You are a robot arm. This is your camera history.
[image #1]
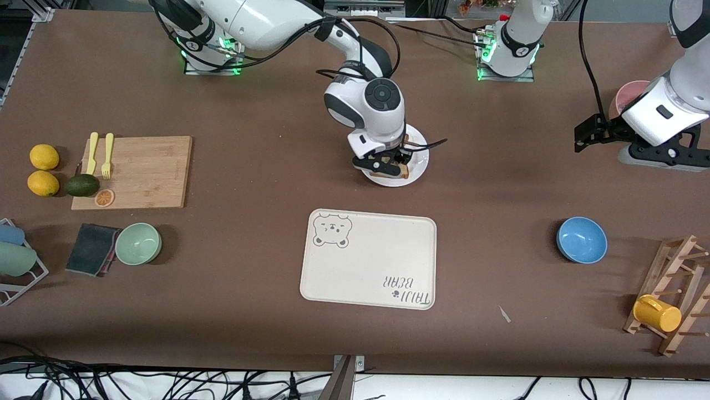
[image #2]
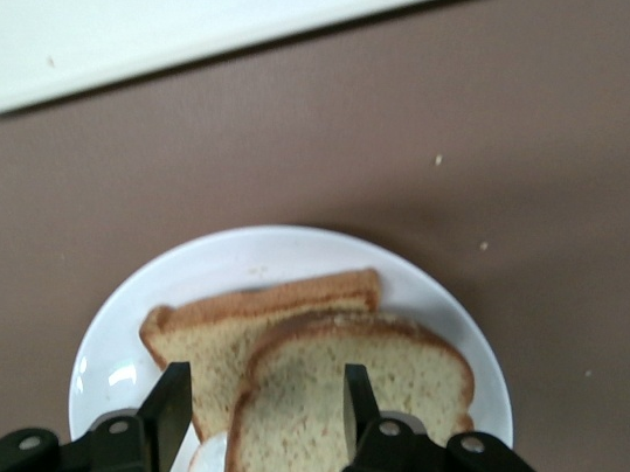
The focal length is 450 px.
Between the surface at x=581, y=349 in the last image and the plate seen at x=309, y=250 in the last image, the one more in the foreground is the plate seen at x=309, y=250 in the last image.
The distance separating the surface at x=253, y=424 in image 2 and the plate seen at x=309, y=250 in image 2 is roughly 7.8 centimeters.
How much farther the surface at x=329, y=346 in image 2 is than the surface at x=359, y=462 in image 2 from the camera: 8.8 centimeters.
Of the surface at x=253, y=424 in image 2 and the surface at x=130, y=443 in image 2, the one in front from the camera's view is the surface at x=130, y=443 in image 2.
